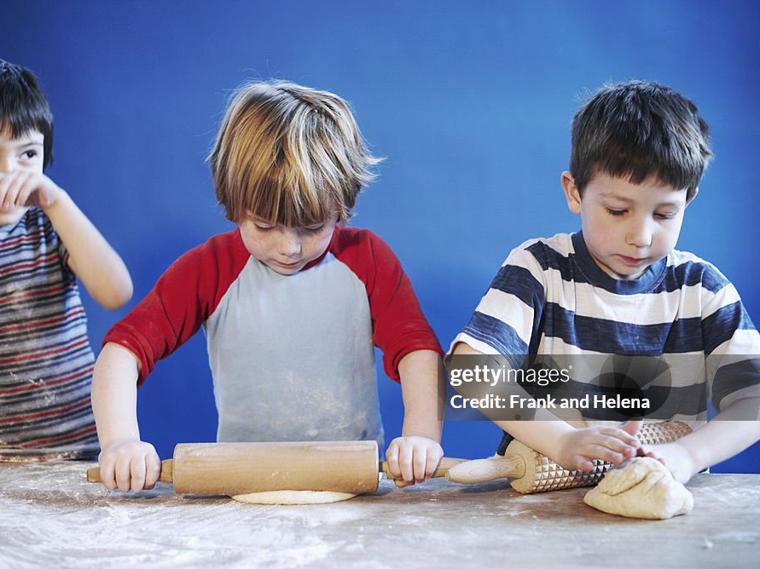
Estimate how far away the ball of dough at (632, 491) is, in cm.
94.8
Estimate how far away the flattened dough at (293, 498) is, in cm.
103.4
